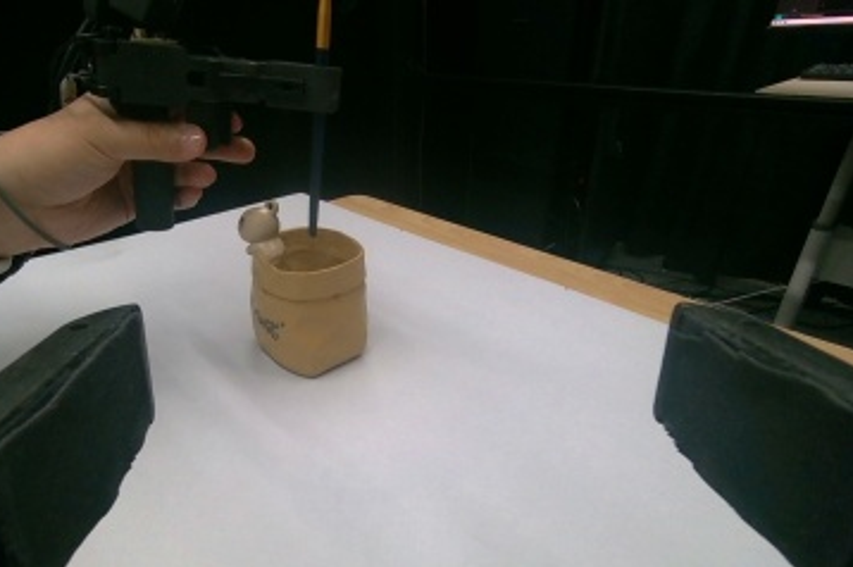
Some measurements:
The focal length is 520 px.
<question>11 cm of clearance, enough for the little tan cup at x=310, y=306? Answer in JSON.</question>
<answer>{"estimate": true}</answer>
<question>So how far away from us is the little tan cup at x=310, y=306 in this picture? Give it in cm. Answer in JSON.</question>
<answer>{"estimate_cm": 31.6}</answer>
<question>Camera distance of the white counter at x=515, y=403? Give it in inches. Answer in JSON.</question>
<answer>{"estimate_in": 12.3}</answer>
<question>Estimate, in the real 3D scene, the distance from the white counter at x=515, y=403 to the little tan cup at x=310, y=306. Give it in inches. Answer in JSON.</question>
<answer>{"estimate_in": 5.4}</answer>
